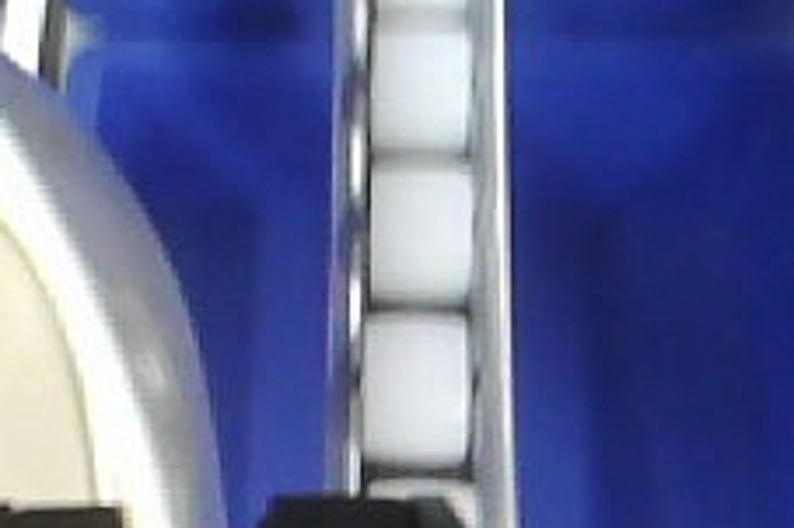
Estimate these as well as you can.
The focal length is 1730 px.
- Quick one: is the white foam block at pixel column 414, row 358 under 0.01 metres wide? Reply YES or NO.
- NO.
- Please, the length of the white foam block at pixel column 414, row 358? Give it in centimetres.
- Approximately 3.1 centimetres.
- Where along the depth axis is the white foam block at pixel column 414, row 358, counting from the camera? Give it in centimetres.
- Estimated at 35.9 centimetres.
